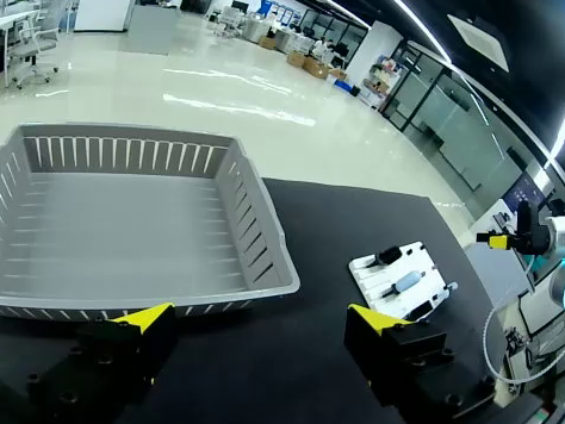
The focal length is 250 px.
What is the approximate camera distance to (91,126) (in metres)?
0.24

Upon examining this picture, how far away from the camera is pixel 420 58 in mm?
4180

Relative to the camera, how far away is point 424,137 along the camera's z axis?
4484 millimetres

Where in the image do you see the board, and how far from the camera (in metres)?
(409,282), 0.385 metres

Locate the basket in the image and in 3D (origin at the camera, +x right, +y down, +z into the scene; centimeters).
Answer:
(266, 248), at (-1.8, 4.1, 27.9)

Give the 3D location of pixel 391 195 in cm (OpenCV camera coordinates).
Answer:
(31.8, -4.8, 68.3)

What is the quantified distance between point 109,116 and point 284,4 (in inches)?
204.99

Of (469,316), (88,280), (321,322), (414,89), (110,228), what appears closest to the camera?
(88,280)

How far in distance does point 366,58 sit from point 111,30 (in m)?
5.25

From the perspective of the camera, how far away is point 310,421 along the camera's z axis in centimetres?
19.6

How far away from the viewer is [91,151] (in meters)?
0.26

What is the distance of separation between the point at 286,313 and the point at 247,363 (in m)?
0.08

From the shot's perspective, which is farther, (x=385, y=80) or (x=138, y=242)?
(x=385, y=80)

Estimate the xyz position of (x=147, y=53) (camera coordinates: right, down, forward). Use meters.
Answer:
(-1.968, -2.389, 2.776)

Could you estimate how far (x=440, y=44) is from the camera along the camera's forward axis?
3248 millimetres

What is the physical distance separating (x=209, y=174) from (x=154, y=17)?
3.77 m

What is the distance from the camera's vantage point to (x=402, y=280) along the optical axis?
0.39m

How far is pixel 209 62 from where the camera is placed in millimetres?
3158
